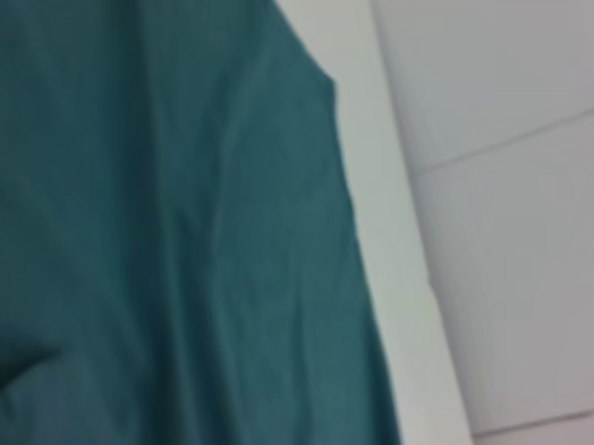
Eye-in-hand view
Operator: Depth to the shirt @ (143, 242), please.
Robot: 0.279 metres
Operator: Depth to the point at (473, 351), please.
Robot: 0.900 metres
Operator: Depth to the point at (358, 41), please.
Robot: 0.896 metres
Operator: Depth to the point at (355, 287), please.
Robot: 0.541 metres
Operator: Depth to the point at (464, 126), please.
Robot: 1.013 metres
